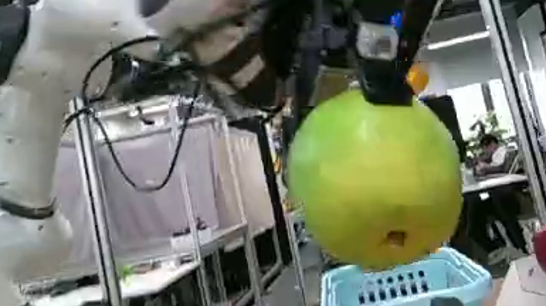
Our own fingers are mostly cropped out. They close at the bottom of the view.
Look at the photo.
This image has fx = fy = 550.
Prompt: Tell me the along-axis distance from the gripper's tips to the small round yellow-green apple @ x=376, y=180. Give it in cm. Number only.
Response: 11.7

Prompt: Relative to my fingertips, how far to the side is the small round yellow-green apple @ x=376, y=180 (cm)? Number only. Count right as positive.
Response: +4.2

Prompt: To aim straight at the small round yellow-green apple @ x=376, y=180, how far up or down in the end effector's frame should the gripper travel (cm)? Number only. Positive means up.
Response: +0.6

